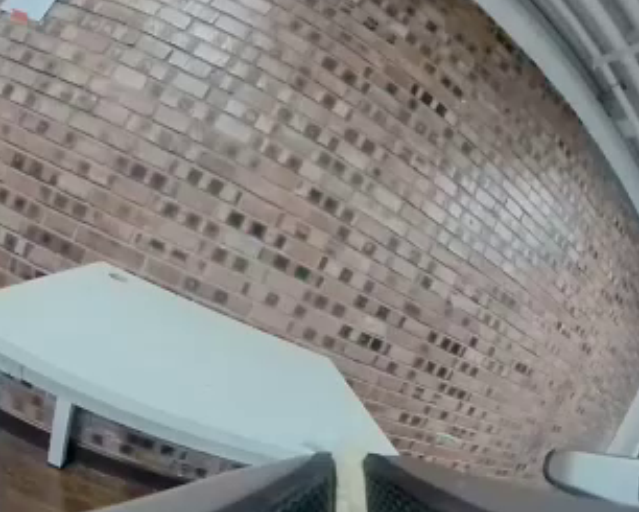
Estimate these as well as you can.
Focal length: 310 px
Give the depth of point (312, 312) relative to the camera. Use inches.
Around 41.5 in.

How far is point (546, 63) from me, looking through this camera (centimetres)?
Roughly 127.3 cm from the viewpoint.

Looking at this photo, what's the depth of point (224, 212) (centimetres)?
It's about 96.7 cm away.

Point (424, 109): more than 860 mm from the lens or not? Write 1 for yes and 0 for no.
1

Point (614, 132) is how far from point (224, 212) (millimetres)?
That's roughly 2243 mm.

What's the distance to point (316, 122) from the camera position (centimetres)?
Close to 102.0 cm.

